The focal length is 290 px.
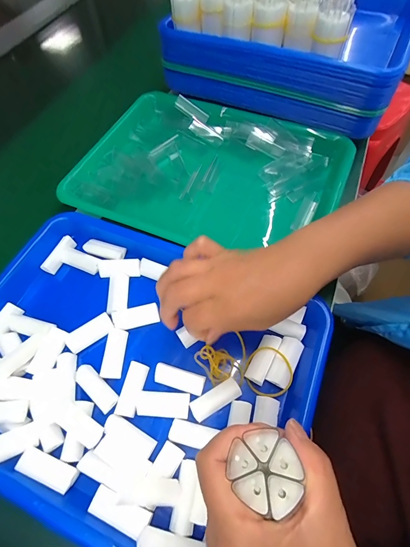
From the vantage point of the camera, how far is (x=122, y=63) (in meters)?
1.54

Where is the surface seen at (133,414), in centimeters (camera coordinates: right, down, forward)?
(-6.3, 12.4, 25.8)

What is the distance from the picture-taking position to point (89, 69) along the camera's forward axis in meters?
1.52

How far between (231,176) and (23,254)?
0.901 ft

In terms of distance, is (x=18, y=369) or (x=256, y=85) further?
(x=256, y=85)

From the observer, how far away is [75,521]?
20.9cm

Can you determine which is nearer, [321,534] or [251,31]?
[321,534]

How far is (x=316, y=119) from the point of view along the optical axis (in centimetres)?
40.1

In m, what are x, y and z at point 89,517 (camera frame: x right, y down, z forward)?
(-0.084, 0.178, 0.213)

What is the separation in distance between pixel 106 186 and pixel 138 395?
0.26 metres

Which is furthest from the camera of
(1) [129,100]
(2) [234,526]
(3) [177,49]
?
(1) [129,100]

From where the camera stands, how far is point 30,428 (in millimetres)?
249

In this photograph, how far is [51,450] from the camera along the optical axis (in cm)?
24.4

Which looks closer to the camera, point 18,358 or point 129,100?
point 18,358

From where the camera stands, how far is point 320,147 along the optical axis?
0.42 m

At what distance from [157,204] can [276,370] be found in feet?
0.78

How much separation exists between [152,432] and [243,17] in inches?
18.86

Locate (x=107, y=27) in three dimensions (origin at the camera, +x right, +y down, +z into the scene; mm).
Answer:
(-471, -1183, 1408)

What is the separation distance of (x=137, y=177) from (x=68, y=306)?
0.19m

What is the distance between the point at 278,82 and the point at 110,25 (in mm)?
1495

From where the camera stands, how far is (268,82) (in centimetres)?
39.1

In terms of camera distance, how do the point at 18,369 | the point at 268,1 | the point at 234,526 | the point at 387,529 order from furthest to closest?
the point at 268,1, the point at 18,369, the point at 387,529, the point at 234,526

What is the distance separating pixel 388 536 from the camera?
206 millimetres
